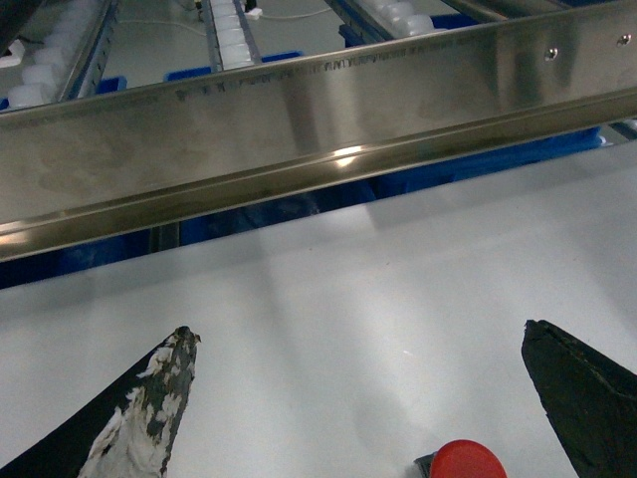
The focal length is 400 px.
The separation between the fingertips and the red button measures 139mm.
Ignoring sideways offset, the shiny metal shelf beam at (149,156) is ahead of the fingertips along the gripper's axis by 155mm.
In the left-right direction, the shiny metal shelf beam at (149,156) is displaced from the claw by 111mm left.
